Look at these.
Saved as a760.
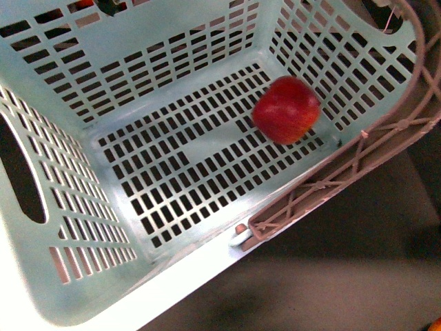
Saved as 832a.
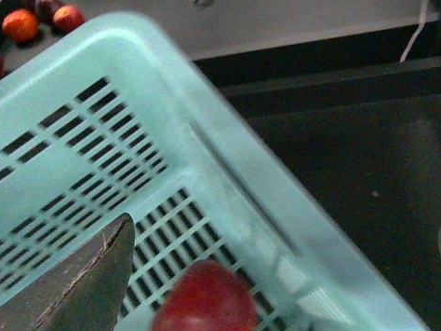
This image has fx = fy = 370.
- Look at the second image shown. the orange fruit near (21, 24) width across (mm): 91
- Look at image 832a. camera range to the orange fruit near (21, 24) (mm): 1002
